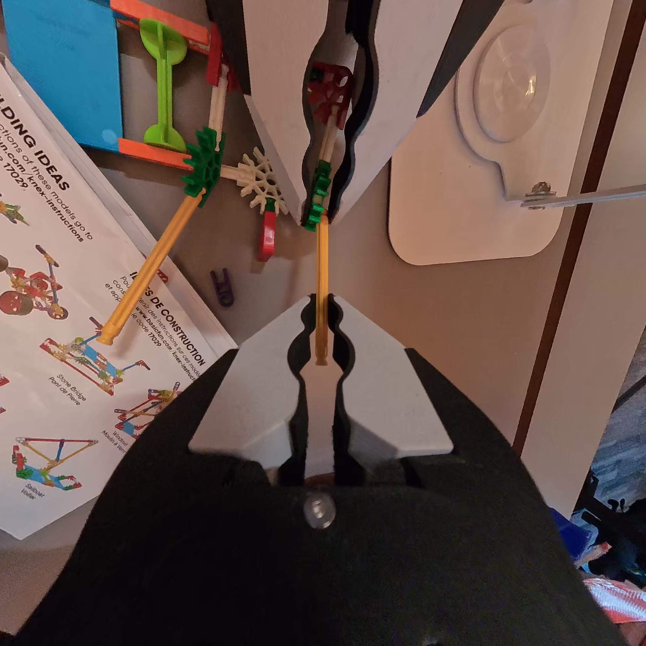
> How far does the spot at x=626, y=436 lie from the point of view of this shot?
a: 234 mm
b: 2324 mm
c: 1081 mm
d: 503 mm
b
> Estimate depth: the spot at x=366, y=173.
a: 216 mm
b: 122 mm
b
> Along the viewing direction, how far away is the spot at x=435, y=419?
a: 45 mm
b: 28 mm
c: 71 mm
c
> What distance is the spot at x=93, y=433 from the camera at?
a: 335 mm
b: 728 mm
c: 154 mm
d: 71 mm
c
